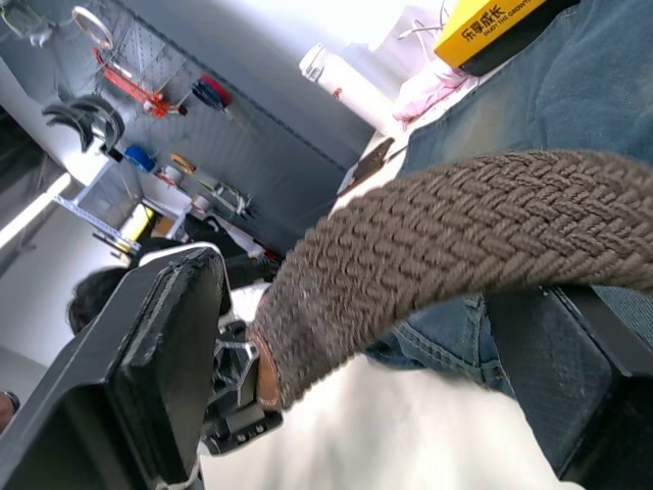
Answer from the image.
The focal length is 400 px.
**I'm checking: the raised belt at (459,224) further than 170 mm from the camera?**
No.

**What distance is there between point (569,358) and the raised belt at (459,224) (mm)? A rough figure will do.**
29

**What's the distance from my viewpoint to point (377,303) (mm)? A rough figure will do.**
77

**the depth at point (599,199) (mm)? A rough figure will do.**
70

**What distance is point (569,358) from the camera at (mm)? A rough figure will do.**
65

**I want the one farther from the camera, point (480,110) or point (556,324).**
point (480,110)

**Give me the depth of point (403,14). Answer in mm. A rough figure will do.**
689

